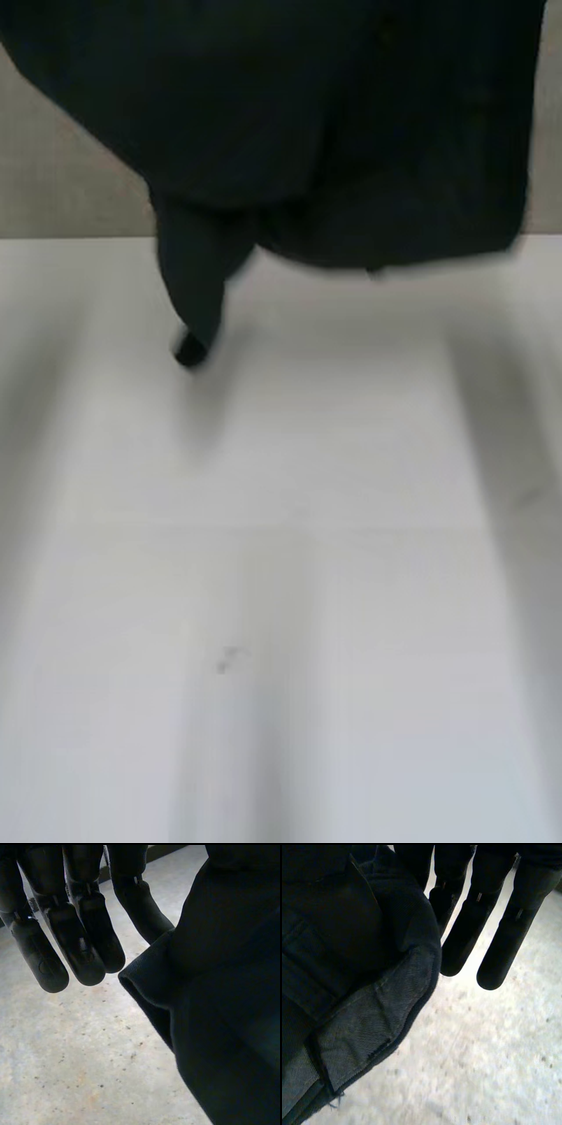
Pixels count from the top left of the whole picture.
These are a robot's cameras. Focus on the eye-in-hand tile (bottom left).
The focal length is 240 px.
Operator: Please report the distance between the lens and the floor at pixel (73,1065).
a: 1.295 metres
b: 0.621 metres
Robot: b
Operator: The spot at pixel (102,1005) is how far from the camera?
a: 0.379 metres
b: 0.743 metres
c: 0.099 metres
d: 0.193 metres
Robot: b
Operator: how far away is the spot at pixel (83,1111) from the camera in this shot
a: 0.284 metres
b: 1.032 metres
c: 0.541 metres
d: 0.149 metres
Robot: c
